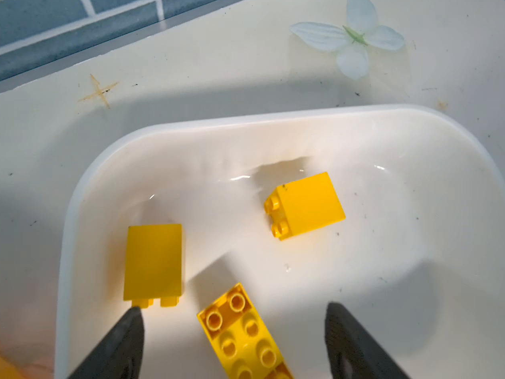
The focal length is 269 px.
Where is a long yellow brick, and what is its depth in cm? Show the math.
Pixel: (242, 335)
Opposite edges: (217, 357), (267, 330)
Size in the image = sqrt((267 - 217)^2 + (357 - 330)^2) = 57 px
Physical size: about 3.1 cm
Depth = focal length * physical size / size in the image = 269 * 3.1 / 57 = 14.6 cm
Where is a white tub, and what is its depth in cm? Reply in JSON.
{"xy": [234, 124], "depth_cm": 15.7}
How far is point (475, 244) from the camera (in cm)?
17.1
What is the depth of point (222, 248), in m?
0.188
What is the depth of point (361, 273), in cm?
19.4
